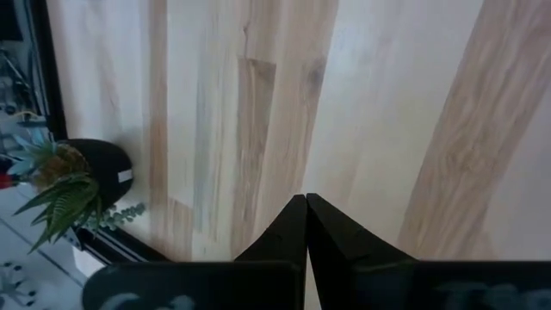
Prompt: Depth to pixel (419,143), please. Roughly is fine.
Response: 20 centimeters

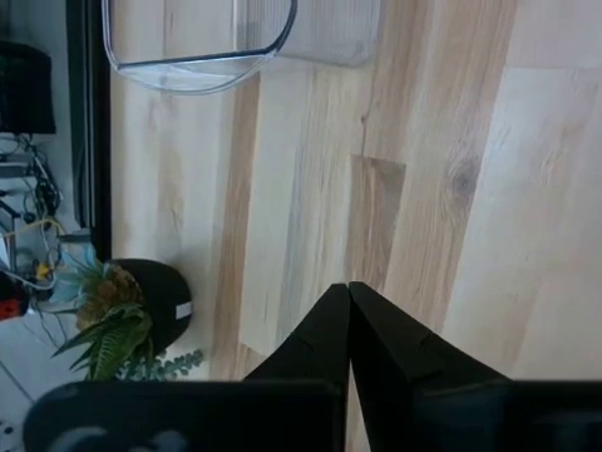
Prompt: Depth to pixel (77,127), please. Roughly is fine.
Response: 230 centimeters

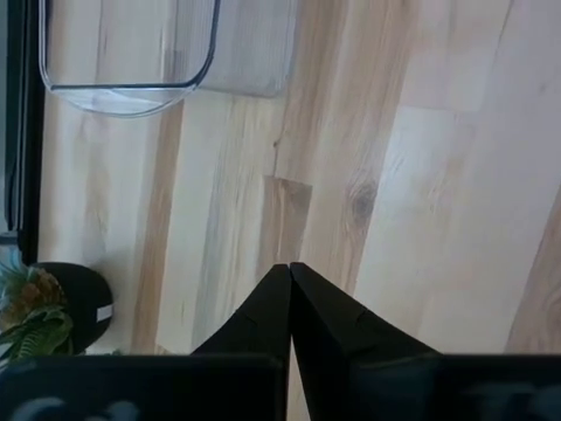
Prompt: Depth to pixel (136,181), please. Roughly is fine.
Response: 36 centimeters

